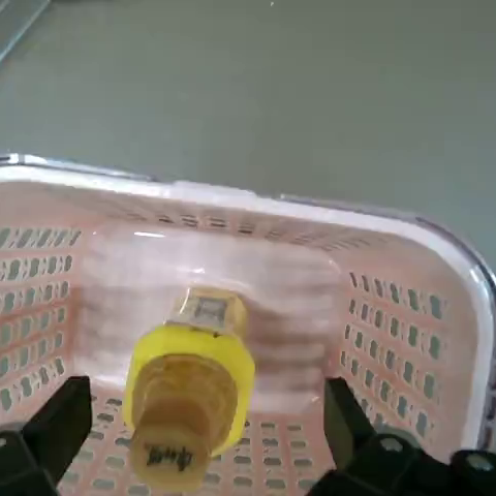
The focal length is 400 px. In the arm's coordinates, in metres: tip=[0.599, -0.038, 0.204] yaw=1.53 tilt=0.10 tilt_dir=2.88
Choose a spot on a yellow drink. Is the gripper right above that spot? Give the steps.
Yellow drink: at (189, 388)
Where the gripper would land: (212, 367)
Gap right in the image ~ -0.009 m
Gap up in the image ~ -0.005 m
Image right, in the arm's axes = (cos(yaw), sin(yaw)) = (cos(1.53), sin(1.53)) = (0.041, 0.999)
Image up, in the arm's axes = (-sin(yaw), cos(yaw)) = (-0.999, 0.041)
Move = gap right * image right + gap up * image up = -0.009 * (0.041, 0.999) + (-0.005) * (-0.999, 0.041) = (0.005, -0.009) m
New position = tip + move = (0.599, -0.038) + (0.005, -0.009) = (0.604, -0.047) m
Distance to move = sqrt(0.005**2 + (-0.009)**2) = 0.010 m
Lined up (within 0.02 m)? 0.010 < 0.02, so yes
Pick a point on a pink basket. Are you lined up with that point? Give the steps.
Pink basket: at (415, 311)
Where the gripper would land: (212, 367)
Gap right in the image ~ 0.118 m
Gap up in the image ~ 0.013 m
Image right, in the arm's axes = (cos(yaw), sin(yaw)) = (cos(1.53), sin(1.53)) = (0.041, 0.999)
Image up, in the arm's axes = (-sin(yaw), cos(yaw)) = (-0.999, 0.041)
Move = gap right * image right + gap up * image up = 0.118 * (0.041, 0.999) + 0.013 * (-0.999, 0.041) = (-0.008, 0.118) m
New position = tip + move = (0.599, -0.038) + (-0.008, 0.118) = (0.591, 0.080) m
Distance to move = sqrt((-0.008)**2 + 0.118**2) = 0.118 m
Lined up (within 0.02 m)? 0.118 >= 0.02, so no
